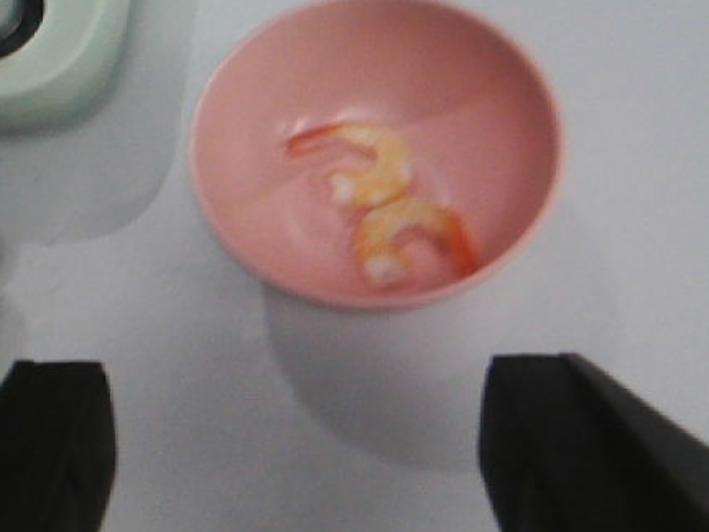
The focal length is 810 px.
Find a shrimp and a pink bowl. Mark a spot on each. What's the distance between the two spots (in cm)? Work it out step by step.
Shrimp: pixel (367, 188), depth ≈ 33.3 cm
Pink bowl: pixel (413, 65), depth ≈ 33.2 cm
Difference in the image plane ≈ 5.4 cm
Depth difference = 33.3 − 33.2 = 0.1 cm
Total distance = √(difference in the image plane² + depth difference²) = √(5.4² + 0.1²) = 5.4 cm
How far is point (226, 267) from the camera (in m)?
0.343
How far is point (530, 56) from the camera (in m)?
0.295
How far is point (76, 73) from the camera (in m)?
0.332
